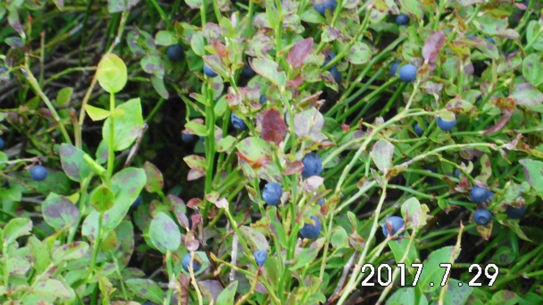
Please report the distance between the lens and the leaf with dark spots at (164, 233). The camera is 42.4 centimetres from the leaf with dark spots at (164, 233).
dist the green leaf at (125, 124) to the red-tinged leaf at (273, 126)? Best guess: 6.0 centimetres.
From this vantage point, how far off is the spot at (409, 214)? Depth: 41.9 centimetres.
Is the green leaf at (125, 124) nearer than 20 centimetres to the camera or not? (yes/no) no
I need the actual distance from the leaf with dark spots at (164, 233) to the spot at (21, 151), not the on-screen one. About 20.8 centimetres, straight-line.
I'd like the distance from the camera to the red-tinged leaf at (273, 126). 38.5 centimetres.
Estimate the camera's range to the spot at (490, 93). The camera is 50.8 centimetres from the spot at (490, 93).
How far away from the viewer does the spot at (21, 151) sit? Approximately 60.2 centimetres.
